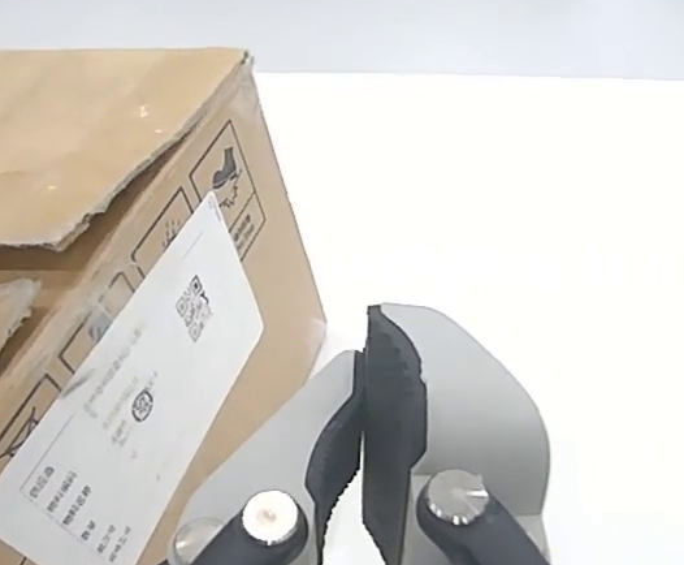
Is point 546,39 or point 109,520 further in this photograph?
point 546,39

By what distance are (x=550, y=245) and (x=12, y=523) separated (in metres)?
0.308

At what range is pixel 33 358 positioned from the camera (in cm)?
16.2

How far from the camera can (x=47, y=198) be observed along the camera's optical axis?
0.184 m

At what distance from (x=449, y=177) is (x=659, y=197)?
5.29 inches

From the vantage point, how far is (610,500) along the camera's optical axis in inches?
10.23

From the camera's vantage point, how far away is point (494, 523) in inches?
3.13

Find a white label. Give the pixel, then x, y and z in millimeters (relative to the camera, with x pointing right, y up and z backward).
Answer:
(134, 422), at (-68, -45, -200)

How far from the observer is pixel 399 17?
191.4cm

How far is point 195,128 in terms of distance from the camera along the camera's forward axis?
0.215m

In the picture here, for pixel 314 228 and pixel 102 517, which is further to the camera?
pixel 314 228

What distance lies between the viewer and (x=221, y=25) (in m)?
2.065

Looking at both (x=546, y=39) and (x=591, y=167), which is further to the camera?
(x=546, y=39)

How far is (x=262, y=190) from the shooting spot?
26.1 cm

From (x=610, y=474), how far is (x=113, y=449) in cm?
20.9

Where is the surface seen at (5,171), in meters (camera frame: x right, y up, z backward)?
(-0.105, 0.034, -0.199)

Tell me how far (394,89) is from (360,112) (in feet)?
0.124

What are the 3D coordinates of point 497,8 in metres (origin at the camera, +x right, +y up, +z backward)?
(0.437, 0.789, -1.869)
